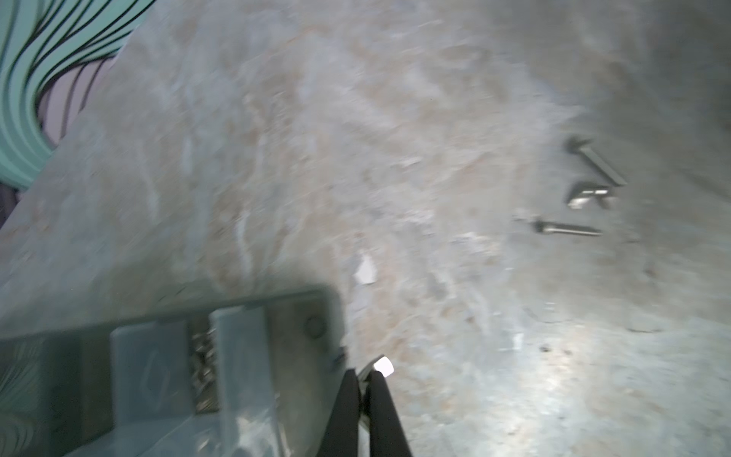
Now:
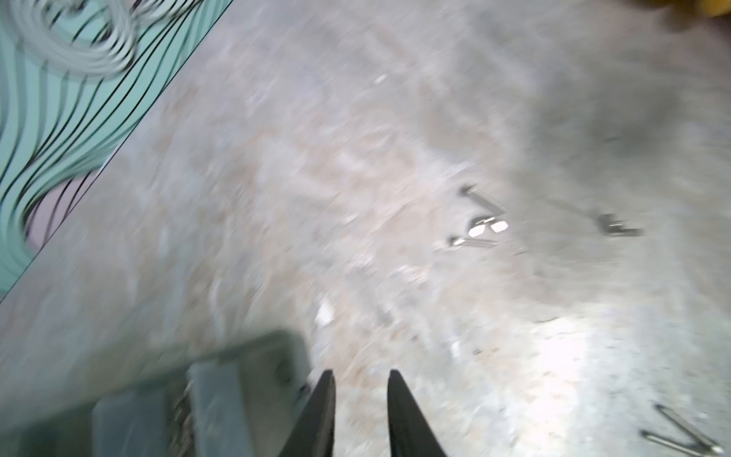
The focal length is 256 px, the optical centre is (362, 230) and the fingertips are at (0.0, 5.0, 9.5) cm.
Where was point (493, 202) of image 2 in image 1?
[609, 168]
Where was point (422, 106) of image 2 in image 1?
[531, 15]
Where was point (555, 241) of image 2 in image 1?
[684, 234]
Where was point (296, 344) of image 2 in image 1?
[332, 301]
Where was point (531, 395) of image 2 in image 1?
[603, 410]
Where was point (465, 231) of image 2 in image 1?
[563, 201]
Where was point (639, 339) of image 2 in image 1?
out of view
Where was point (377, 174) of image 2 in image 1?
[454, 107]
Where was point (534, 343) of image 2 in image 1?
[622, 354]
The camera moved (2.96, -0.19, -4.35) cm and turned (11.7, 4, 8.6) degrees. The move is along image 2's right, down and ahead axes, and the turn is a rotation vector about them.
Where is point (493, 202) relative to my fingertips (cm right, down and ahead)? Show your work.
In image 1: (609, 168)
Lens distortion: small
Corrected for the turn = (609, 168) rotated by (-11.7, -4, -8.6) degrees = (561, 192)
Shift in x = 561 - 493 = 68 px
Pixels from centre = 561 - 362 = 199 px
Depth = (focal length * move right - pixels from centre * move ahead) / shift = (256 * 2.96 - 199 * (-4.35)) / 68 = (757.76 - (-865.65)) / 68 = 1623.41 / 68 = 23.9 cm
Right of the camera = (x - centre x) * depth / focal length = (493 - 362) * 23.9 / 256 = 12.2 cm
Down from the camera = (y - centre y) * depth / focal length = (202 - 230) * 23.9 / 256 = -2.6 cm
From the fingertips = (right, down, depth) - fingertips = (12.2, -2.6, 23.9) - (0.0, 5.0, 9.5) = (12.2, -7.6, 14.4) cm
Would the fingertips close on that exact spot? no
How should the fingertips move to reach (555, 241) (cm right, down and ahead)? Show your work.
In image 1: (684, 234)
Lens distortion: small
Corrected for the turn = (684, 234) rotated by (-11.7, -4, -8.6) degrees = (644, 241)
Shift in x = 644 - 555 = 89 px
Pixels from centre = 644 - 362 = 282 px
Depth = (focal length * move right - pixels from centre * move ahead) / shift = (256 * 2.96 - 282 * (-4.35)) / 89 = (757.76 - (-1226.7)) / 89 = 1984.46 / 89 = 22.3 cm
Right of the camera = (x - centre x) * depth / focal length = (555 - 362) * 22.3 / 256 = 16.8 cm
Down from the camera = (y - centre y) * depth / focal length = (241 - 230) * 22.3 / 256 = 1.0 cm
From the fingertips = (right, down, depth) - fingertips = (16.8, 1.0, 22.3) - (0.0, 5.0, 9.5) = (16.8, -4.0, 12.8) cm
Would the fingertips close on that exact spot? no
